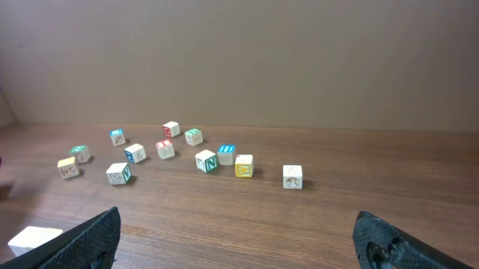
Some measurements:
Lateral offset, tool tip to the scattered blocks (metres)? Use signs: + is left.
+0.061

